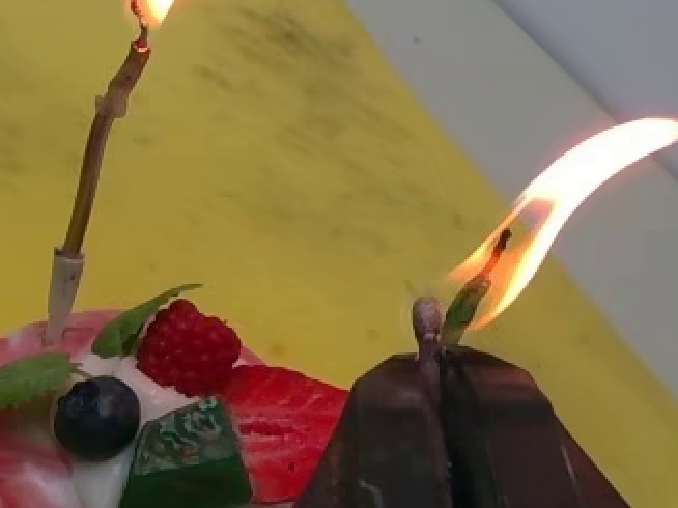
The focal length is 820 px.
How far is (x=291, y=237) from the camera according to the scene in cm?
34.1

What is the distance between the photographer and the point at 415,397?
0.260ft

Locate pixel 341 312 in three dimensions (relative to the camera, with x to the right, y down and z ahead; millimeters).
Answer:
(1, 23, 321)

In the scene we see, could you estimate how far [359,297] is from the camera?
1.092ft

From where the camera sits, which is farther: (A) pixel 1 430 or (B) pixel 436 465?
(A) pixel 1 430

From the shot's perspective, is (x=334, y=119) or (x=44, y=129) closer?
(x=44, y=129)

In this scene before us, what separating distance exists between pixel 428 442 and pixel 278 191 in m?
0.293

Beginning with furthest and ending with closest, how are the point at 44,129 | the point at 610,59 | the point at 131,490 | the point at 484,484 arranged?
the point at 610,59, the point at 44,129, the point at 131,490, the point at 484,484

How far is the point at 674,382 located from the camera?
16.76 inches

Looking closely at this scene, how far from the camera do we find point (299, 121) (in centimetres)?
41.4

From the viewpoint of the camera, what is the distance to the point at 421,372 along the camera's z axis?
0.286ft

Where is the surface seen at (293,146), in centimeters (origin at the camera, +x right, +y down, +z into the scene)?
(-2.2, -5.2, 39.3)

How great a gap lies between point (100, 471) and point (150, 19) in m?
0.079

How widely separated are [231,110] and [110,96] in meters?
0.246

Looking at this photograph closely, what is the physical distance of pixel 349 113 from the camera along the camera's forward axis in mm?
442

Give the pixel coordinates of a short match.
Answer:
(428, 314)

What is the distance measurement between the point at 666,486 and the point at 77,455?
11.04 inches

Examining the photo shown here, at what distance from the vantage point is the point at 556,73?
0.691m
